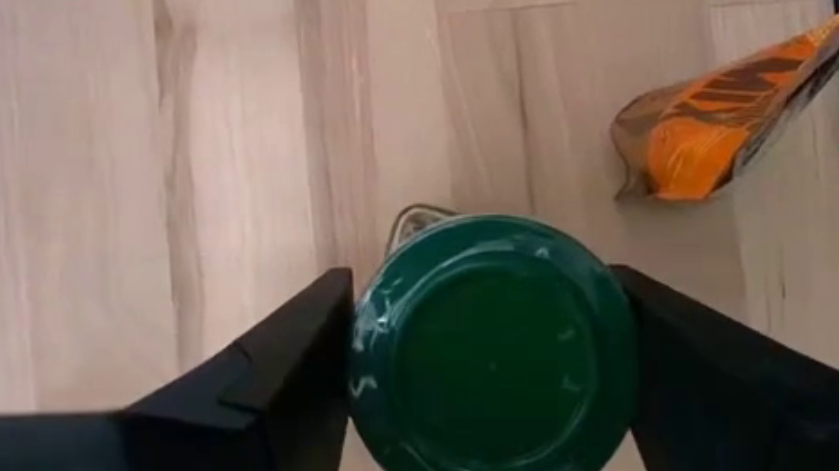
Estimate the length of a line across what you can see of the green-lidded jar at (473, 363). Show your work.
Physical size ≈ 4.1 cm
Edges: (350, 349), (635, 382)
Apparent size = √((635 - 350)² + (382 - 349)²) = 287 px
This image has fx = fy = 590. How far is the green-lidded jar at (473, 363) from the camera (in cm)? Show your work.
Depth = focal length × physical size / apparent size = 590 × 4.1 / 287 = 8.4 cm
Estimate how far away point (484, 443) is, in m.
0.079
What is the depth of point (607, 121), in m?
0.196
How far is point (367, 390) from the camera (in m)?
0.080
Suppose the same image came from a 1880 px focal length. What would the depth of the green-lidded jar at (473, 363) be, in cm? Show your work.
Depth = focal length × physical size / apparent size = 1880 × 4.1 / 287 = 26.9 cm
